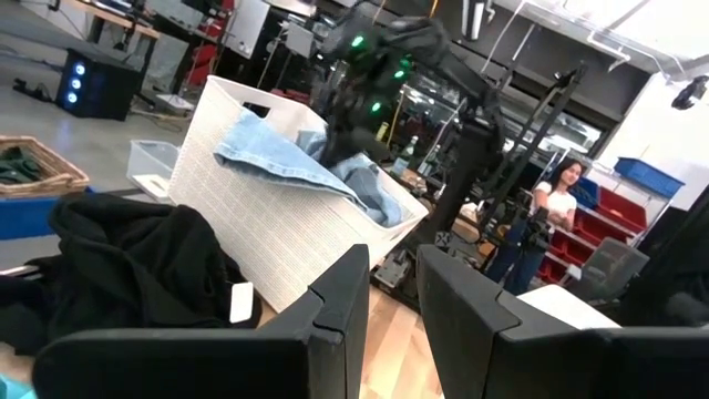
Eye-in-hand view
[request] What's the fingertip-to-target distance if the target is the denim at (255,150)? [centimeters] Format: JSON
[reply] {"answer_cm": 40.9}
